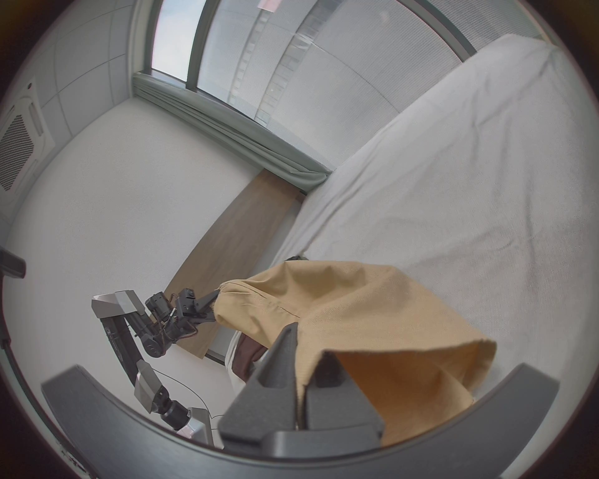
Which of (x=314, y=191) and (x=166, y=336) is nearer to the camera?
(x=166, y=336)

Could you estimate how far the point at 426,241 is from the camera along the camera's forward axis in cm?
22.6

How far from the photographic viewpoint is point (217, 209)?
110.5 centimetres

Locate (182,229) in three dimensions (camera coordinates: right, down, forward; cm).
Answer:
(-78.2, -6.8, 94.2)

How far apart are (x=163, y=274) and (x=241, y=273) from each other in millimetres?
499

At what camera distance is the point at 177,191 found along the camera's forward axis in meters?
1.002

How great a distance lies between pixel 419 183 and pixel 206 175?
54.66 inches

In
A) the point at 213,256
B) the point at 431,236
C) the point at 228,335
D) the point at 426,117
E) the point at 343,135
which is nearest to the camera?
the point at 431,236

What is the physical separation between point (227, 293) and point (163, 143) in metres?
1.620

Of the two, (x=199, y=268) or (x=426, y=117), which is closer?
(x=426, y=117)

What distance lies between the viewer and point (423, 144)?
0.362 metres

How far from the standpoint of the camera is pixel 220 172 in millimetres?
1220

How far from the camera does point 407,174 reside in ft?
1.201

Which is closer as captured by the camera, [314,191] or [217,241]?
[217,241]

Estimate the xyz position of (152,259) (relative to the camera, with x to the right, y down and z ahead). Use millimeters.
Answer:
(-917, 122, 791)

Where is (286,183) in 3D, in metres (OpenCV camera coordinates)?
(-0.116, -0.520, 1.431)

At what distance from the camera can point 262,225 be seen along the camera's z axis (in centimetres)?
118.6

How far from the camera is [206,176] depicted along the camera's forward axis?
1149 mm

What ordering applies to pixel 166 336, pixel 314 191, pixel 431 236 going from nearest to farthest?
pixel 431 236 < pixel 166 336 < pixel 314 191

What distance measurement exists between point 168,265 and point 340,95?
5.189 feet

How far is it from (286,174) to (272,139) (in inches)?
11.98

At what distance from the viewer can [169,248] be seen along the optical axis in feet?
2.843

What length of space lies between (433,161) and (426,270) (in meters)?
0.288
